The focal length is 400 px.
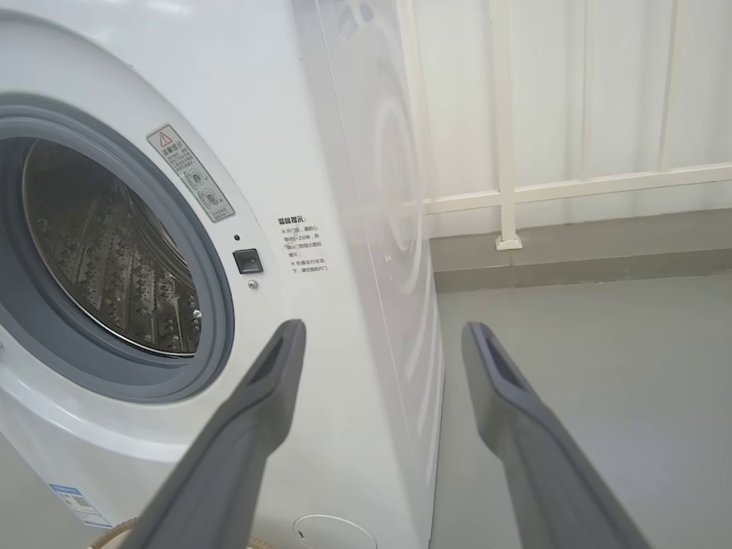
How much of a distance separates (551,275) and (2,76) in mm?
1051

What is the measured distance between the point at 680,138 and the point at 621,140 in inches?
5.04

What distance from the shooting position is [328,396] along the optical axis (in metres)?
0.36

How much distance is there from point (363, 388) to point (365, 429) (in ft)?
0.17

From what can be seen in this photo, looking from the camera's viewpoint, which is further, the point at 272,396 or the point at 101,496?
the point at 101,496

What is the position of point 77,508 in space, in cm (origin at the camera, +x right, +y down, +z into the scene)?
(-45.3, 36.8, 61.4)

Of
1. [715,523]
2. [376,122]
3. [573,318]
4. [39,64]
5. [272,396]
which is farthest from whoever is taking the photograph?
[573,318]

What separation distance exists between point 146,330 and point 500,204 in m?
0.85

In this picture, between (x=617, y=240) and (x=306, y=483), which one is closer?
(x=306, y=483)

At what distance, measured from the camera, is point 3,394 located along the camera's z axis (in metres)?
0.49

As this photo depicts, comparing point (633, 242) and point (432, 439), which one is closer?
point (432, 439)

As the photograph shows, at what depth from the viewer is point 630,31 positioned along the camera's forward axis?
2.734 feet

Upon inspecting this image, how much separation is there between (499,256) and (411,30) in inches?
23.54

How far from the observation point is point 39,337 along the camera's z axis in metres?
0.46

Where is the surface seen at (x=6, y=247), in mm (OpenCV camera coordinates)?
(-414, -30, 447)

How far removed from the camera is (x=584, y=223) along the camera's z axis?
1.15 meters

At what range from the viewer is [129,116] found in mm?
294

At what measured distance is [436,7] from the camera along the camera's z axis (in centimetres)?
88.0

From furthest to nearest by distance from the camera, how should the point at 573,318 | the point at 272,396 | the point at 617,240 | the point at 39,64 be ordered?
the point at 617,240
the point at 573,318
the point at 39,64
the point at 272,396

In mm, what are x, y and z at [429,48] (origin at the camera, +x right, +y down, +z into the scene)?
(150, -535, 925)

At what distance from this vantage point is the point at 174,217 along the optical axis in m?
0.33

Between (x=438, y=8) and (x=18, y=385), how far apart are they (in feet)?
3.39

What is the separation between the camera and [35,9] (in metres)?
0.26
